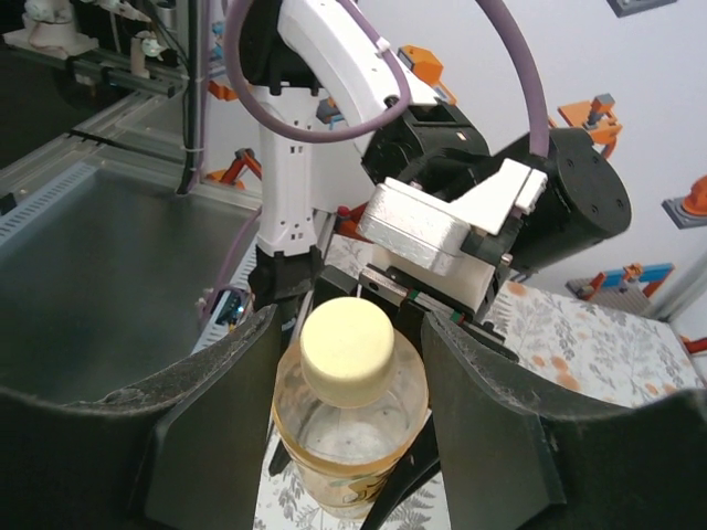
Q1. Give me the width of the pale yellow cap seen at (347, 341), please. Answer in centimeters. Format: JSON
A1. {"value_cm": 2.8}

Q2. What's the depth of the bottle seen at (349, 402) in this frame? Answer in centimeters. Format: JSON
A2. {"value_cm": 13.5}

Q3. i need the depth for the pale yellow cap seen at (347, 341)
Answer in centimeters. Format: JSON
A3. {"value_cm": 13.4}

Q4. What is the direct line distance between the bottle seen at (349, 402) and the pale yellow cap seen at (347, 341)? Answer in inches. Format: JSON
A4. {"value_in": 0.8}

